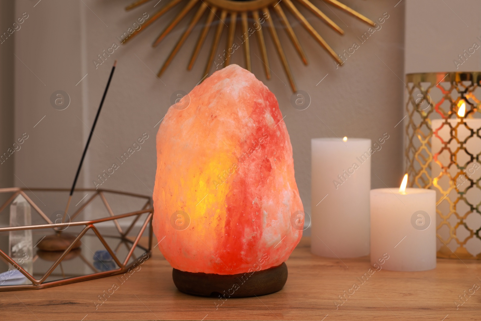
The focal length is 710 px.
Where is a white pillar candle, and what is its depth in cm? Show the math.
Location: (340, 197)
Edges: (339, 256), (341, 140)
Apparent size = sqrt((341 - 339)^2 + (256 - 140)^2) = 116 px
Physical size: about 12.0 cm
Depth = focal length * physical size / apparent size = 710 * 12.0 / 116 = 73.4 cm
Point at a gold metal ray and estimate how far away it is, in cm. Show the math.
Location: (279, 48)
Edges: (264, 7), (295, 91)
Apparent size = sqrt((295 - 264)^2 + (91 - 7)^2) = 90 px
Physical size: about 10.5 cm
Depth = focal length * physical size / apparent size = 710 * 10.5 / 90 = 82.8 cm
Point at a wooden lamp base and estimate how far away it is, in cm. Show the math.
Location: (232, 283)
Edges: (175, 284), (286, 280)
Apparent size = sqrt((286 - 175)^2 + (284 - 280)^2) = 111 px
Physical size: about 9.3 cm
Depth = focal length * physical size / apparent size = 710 * 9.3 / 111 = 59.5 cm
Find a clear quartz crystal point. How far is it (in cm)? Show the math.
Location: (21, 236)
Edges: (19, 195), (26, 282)
Apparent size = sqrt((26 - 19)^2 + (282 - 195)^2) = 87 px
Physical size: about 8.4 cm
Depth = focal length * physical size / apparent size = 710 * 8.4 / 87 = 68.6 cm
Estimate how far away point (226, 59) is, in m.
0.847
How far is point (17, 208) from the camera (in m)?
0.687
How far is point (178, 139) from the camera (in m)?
0.589
